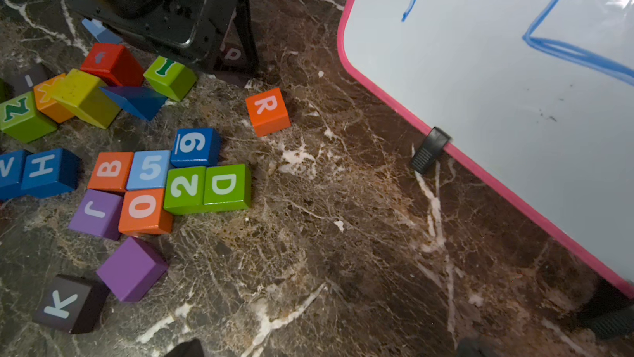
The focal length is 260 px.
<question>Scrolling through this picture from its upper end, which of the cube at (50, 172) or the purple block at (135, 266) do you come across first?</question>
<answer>the cube</answer>
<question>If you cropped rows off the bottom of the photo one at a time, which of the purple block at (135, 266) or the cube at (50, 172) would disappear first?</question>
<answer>the purple block</answer>
